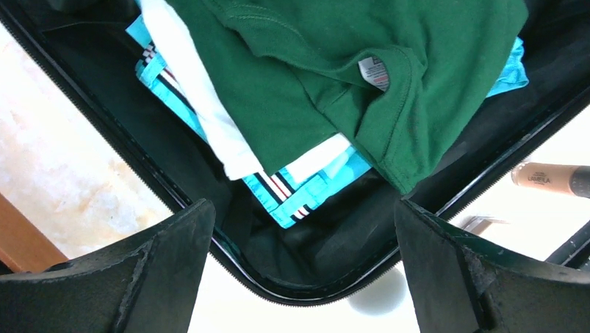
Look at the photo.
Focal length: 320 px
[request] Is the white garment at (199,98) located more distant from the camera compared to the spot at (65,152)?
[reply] No
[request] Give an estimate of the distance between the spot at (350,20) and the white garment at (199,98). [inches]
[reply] 5 inches
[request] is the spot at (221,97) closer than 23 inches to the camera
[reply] Yes
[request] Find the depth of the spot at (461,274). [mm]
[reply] 86 millimetres
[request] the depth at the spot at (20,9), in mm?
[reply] 207 millimetres
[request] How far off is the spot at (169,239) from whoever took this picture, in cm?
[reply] 10 centimetres
